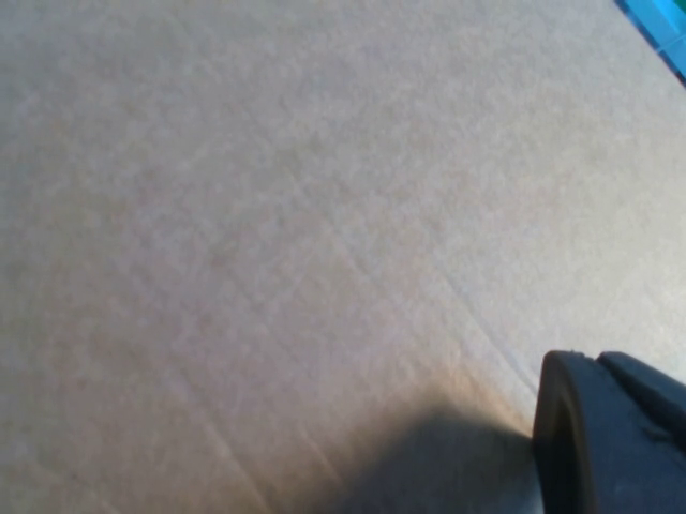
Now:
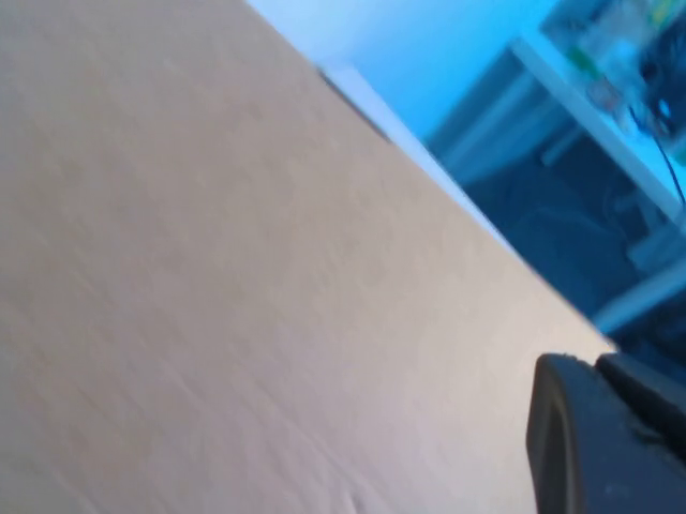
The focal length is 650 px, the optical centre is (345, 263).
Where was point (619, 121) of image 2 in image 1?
out of view
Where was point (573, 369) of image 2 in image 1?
on the gripper
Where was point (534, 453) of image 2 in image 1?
on the gripper
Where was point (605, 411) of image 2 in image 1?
on the gripper
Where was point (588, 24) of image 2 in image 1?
out of view
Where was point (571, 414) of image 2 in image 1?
on the gripper
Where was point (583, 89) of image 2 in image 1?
out of view
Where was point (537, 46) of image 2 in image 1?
out of view
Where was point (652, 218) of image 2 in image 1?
out of view
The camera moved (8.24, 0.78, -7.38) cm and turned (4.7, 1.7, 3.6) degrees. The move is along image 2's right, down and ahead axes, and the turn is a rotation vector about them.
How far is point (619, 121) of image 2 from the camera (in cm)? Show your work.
Same point in image 1: out of view, so can't triangulate
Depth ≈ 94.3 cm
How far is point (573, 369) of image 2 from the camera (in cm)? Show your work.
Same point in image 1: it moves with the camera, so can't triangulate
Depth ≈ 10.9 cm
